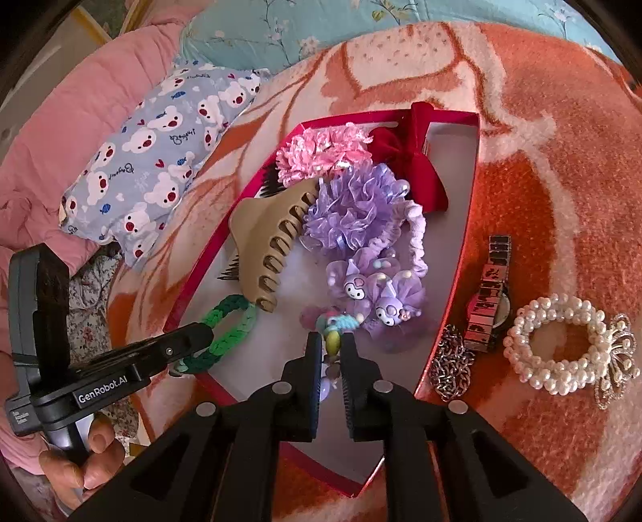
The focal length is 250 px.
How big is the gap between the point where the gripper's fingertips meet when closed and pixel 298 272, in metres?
0.071

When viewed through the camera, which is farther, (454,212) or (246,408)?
(454,212)

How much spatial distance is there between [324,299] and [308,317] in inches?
0.63

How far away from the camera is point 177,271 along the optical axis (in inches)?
11.07

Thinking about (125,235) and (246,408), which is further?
(125,235)

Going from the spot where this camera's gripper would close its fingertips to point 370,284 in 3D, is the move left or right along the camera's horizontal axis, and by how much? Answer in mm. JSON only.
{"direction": "right", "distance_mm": 22}

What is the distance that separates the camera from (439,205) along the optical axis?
0.482ft

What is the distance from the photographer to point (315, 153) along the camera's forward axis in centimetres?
20.7

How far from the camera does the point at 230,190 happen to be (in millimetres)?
321

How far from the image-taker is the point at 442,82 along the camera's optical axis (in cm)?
22.1

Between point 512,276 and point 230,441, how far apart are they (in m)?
0.166

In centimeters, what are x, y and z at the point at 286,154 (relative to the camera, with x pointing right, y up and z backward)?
(-3.6, 11.0, -20.4)

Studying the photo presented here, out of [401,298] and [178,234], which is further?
[178,234]

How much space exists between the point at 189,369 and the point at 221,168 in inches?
14.52

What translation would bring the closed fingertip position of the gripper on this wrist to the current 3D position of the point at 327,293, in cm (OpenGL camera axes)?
(0.0, 2.5, -3.2)

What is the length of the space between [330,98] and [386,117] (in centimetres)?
15.9

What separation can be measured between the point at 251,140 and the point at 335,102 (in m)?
0.169

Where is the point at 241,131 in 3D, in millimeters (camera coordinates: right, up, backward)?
(-174, 297, -427)

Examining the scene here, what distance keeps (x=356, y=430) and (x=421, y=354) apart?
0.205 ft

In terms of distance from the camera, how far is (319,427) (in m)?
0.122

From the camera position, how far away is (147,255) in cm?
38.7

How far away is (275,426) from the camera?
2.52 inches

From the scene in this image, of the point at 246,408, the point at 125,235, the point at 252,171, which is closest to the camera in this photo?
the point at 246,408

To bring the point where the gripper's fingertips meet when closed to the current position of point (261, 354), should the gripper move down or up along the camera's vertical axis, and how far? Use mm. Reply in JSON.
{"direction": "down", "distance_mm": 20}

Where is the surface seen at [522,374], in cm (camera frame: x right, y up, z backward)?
(9.2, -4.6, -8.2)

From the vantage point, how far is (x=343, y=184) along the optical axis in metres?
0.162

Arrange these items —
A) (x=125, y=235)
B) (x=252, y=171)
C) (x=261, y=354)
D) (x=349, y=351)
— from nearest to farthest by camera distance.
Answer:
(x=349, y=351)
(x=261, y=354)
(x=252, y=171)
(x=125, y=235)
